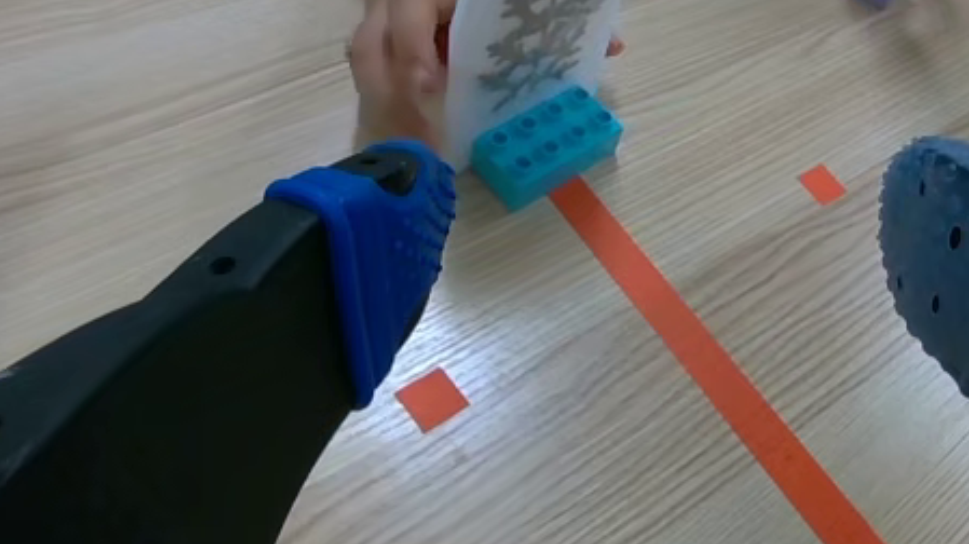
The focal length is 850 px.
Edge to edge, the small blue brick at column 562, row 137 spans 35 mm.
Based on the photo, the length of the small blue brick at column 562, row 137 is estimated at 66 mm.
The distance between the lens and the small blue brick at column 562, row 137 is 389 mm.
